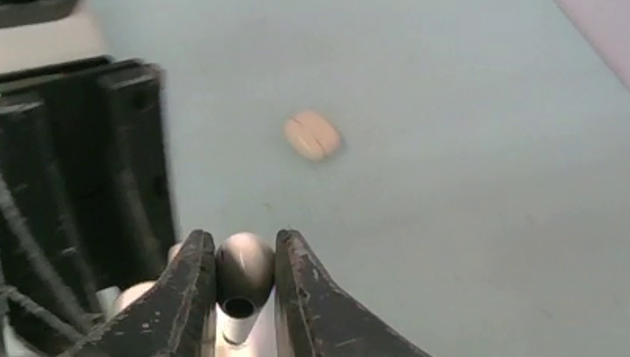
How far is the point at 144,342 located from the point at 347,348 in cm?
2.6

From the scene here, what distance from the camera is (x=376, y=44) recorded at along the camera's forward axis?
78.9 centimetres

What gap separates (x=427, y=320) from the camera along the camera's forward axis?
600 mm

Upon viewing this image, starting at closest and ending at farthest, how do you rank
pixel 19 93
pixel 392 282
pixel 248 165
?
pixel 19 93 < pixel 392 282 < pixel 248 165

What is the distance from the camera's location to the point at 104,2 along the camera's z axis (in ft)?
2.483

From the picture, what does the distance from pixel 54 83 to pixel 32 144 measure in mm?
25

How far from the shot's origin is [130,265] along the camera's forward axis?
0.260 metres

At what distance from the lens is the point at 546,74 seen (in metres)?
0.806

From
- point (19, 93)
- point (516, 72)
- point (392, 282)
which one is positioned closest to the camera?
point (19, 93)

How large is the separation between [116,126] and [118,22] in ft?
1.811

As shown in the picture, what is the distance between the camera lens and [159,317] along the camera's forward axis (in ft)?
0.307

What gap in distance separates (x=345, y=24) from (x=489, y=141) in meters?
0.216

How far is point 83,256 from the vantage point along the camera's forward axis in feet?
0.744

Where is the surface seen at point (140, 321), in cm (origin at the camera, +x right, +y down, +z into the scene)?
(-2.4, 2.0, 9.2)

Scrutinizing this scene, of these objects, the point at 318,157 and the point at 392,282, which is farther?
the point at 318,157

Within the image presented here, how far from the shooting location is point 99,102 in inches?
9.49

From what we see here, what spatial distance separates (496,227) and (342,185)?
15.2 cm

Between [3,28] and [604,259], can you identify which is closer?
[3,28]

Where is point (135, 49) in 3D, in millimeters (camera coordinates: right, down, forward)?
(-198, -142, 724)

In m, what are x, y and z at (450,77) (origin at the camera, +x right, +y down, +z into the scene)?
(0.150, -0.114, 0.776)

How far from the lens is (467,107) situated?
755 millimetres

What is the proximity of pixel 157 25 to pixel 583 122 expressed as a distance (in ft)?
1.592

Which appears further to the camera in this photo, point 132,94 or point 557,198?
point 557,198
